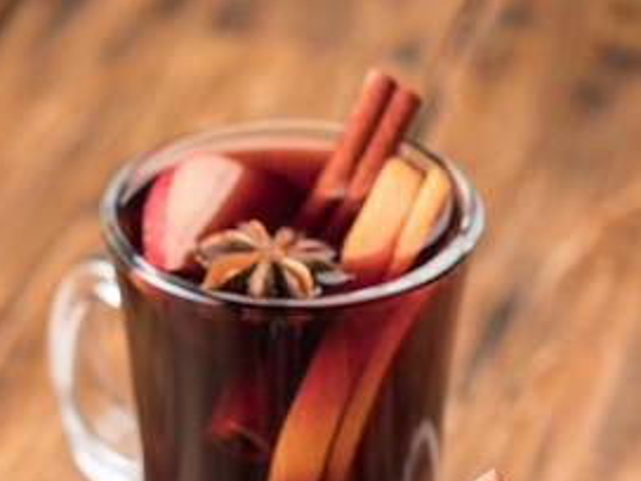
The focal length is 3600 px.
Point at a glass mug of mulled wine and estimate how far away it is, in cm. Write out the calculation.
Position in the image: (267, 314)
Endpoints: (78, 465), (456, 168)
Size in pixels = √((456 − 78)² + (465 − 168)²) = 481 px
Actual size ≈ 10.2 cm
Depth = focal length × actual size / size in pixels = 3600 × 10.2 / 481 = 76.3 cm
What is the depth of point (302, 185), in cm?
78.2
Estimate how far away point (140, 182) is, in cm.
78.7
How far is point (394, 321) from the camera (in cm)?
74.6
